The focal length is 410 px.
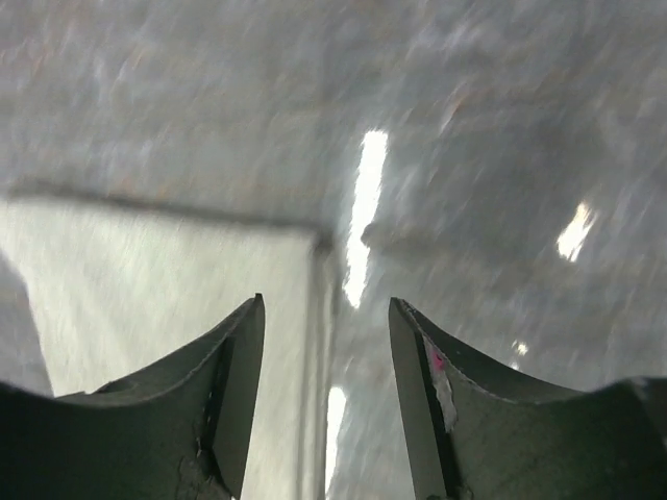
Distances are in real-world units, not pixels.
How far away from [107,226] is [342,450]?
20.0 cm

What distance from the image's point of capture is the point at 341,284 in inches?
7.83

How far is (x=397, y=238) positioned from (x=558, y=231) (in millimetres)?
63

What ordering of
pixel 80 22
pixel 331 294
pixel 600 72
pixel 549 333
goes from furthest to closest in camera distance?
pixel 80 22, pixel 331 294, pixel 549 333, pixel 600 72

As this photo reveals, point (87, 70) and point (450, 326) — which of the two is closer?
point (450, 326)

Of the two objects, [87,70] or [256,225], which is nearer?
[256,225]

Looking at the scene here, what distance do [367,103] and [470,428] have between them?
0.453 ft

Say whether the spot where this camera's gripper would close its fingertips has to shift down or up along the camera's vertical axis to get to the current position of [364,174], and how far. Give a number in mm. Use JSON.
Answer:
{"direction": "up", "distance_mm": 54}

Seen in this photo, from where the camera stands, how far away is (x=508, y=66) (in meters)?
0.145

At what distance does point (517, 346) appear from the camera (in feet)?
0.561

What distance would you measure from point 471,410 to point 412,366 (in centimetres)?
4.5

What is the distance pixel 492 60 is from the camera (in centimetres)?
14.6

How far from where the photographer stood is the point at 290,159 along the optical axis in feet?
0.631

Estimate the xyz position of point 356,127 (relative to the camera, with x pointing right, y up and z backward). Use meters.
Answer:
(0.011, 0.053, -0.174)

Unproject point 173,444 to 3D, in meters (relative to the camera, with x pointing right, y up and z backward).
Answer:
(-0.025, -0.031, -0.064)

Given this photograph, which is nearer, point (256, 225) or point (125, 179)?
point (256, 225)

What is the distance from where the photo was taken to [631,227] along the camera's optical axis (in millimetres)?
142

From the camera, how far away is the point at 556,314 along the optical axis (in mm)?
161

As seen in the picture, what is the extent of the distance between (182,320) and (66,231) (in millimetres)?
112

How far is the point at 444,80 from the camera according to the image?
0.508ft

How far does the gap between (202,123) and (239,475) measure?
0.543ft

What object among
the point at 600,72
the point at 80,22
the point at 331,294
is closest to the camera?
the point at 600,72

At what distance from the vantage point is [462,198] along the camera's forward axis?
16.4 cm

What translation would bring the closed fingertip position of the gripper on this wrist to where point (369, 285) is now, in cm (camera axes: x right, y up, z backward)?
(2.0, 0.4, -4.4)

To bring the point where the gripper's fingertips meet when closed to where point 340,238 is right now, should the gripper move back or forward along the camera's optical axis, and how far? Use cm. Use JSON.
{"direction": "forward", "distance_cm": 4.3}

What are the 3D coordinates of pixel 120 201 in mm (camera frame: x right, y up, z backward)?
(-130, 31, -250)

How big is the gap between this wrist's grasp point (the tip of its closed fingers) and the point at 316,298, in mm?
59
